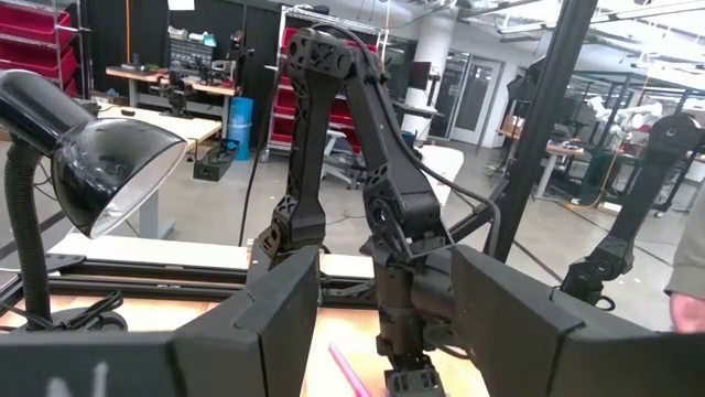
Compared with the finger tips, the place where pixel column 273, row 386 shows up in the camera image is lower.
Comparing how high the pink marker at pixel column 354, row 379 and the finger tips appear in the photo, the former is lower.
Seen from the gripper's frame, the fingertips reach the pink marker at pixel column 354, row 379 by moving 1.3 centimetres left, 32.6 centimetres down and 26.4 centimetres forward.
